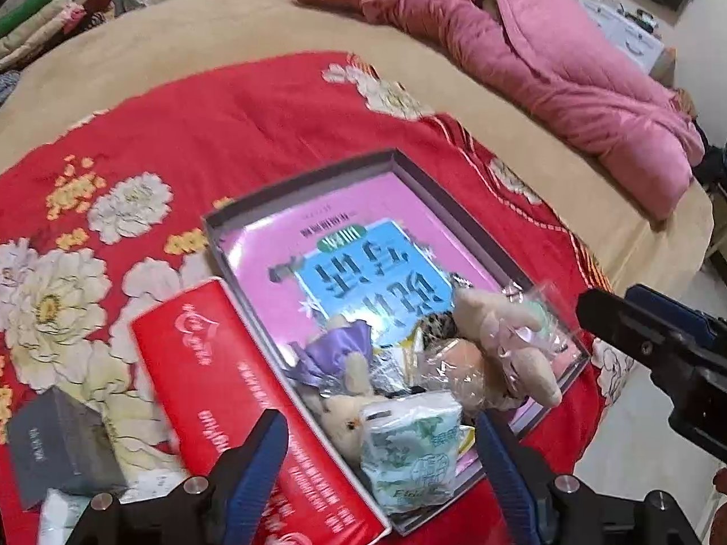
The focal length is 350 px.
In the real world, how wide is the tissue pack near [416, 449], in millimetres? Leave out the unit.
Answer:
56
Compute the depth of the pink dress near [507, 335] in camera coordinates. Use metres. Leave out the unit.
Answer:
0.204
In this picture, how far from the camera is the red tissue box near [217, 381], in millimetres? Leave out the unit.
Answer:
166
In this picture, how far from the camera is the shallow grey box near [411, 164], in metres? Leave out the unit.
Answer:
0.352
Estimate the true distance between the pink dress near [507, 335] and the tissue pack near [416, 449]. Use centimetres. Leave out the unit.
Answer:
8.8
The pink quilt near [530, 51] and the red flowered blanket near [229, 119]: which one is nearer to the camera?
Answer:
red flowered blanket
